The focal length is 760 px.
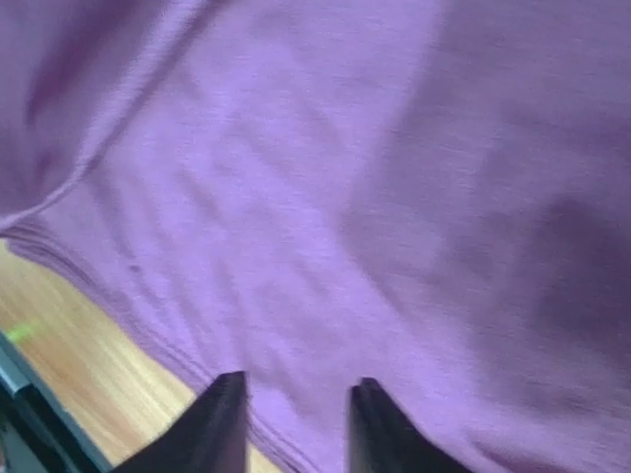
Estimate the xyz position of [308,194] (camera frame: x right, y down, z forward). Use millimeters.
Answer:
(-2, -10, 181)

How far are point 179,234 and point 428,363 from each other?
9.3 cm

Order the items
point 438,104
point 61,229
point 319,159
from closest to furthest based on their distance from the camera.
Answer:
1. point 438,104
2. point 319,159
3. point 61,229

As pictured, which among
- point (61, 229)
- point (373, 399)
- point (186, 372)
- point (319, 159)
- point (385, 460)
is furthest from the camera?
point (61, 229)

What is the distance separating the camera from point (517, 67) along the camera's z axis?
132 mm

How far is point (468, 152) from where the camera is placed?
145 millimetres

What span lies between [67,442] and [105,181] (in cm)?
20.1

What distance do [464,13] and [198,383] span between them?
16.3cm

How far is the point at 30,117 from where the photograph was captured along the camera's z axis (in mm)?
262

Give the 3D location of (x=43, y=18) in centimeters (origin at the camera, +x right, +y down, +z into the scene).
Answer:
(-8.4, -6.7, 23.8)

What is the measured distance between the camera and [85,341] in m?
0.315

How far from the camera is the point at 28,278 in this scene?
335 mm

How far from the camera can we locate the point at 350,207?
0.172 meters

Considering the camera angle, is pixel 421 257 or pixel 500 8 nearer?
pixel 500 8

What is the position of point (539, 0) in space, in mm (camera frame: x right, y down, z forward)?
(36, -37, 125)

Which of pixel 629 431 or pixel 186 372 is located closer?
pixel 629 431

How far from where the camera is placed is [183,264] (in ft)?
0.773

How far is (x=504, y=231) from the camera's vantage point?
0.477 feet

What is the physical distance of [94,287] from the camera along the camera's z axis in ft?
0.932

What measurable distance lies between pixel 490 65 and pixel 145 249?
14.6 cm

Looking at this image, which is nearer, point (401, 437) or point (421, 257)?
point (401, 437)

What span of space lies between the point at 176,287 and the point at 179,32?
0.280ft

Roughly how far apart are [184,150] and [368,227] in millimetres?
67
